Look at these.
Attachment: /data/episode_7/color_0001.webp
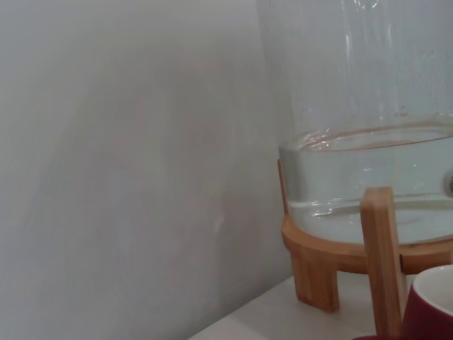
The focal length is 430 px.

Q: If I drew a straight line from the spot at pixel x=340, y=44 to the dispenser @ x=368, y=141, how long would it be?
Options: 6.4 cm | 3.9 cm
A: 6.4 cm
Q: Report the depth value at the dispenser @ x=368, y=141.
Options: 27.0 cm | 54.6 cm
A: 27.0 cm
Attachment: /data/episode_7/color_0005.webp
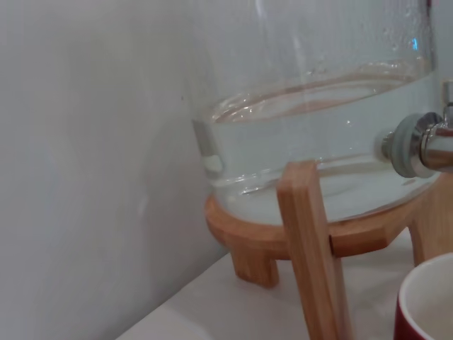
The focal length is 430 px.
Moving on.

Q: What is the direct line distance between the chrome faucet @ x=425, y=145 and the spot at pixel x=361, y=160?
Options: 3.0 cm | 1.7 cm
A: 3.0 cm
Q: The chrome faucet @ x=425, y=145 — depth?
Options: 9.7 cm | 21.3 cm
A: 21.3 cm
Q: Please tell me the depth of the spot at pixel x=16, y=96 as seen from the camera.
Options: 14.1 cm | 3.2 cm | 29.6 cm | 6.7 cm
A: 29.6 cm
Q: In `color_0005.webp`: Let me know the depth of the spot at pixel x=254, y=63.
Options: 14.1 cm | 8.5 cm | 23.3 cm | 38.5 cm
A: 23.3 cm
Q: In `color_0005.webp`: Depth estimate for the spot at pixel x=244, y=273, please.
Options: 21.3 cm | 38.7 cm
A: 38.7 cm
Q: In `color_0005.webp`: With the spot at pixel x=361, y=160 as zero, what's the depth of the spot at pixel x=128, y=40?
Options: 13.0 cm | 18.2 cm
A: 13.0 cm
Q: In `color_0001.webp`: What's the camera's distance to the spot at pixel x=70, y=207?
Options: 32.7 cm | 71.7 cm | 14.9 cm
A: 32.7 cm
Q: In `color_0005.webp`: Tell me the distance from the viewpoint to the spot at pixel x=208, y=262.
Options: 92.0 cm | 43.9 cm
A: 43.9 cm
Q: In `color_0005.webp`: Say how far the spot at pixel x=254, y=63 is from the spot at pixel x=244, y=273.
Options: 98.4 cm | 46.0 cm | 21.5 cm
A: 21.5 cm
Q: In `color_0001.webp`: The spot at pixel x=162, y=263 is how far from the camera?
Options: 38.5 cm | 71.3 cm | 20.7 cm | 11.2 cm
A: 38.5 cm
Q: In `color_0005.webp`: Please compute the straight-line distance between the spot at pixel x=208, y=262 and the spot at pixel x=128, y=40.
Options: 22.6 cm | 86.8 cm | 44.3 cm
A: 22.6 cm
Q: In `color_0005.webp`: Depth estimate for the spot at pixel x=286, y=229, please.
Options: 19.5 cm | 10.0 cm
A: 19.5 cm
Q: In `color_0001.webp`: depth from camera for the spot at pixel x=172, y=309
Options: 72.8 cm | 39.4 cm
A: 39.4 cm
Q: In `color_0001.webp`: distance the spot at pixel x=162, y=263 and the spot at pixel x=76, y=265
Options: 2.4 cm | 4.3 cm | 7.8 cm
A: 7.8 cm
